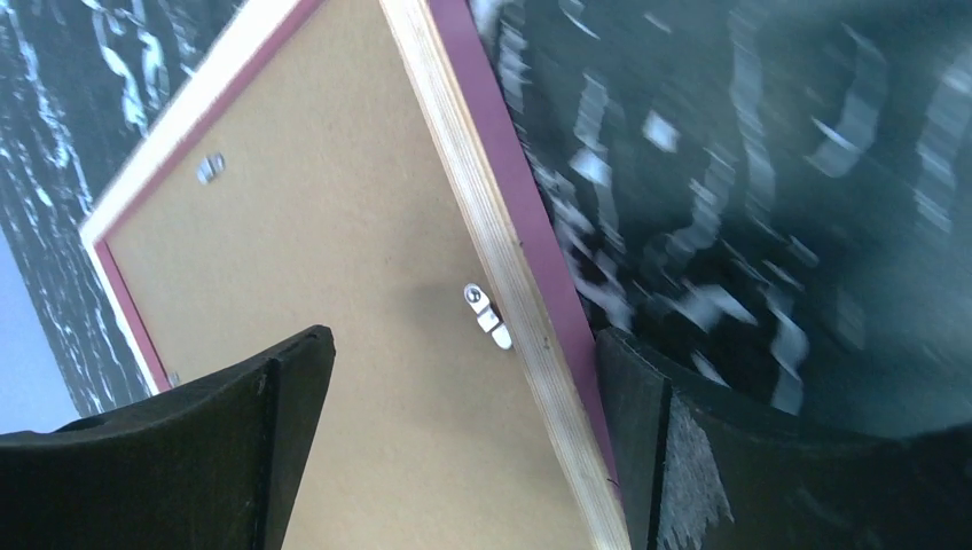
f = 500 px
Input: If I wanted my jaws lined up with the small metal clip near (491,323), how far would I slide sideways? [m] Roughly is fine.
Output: 0.01 metres to the right.
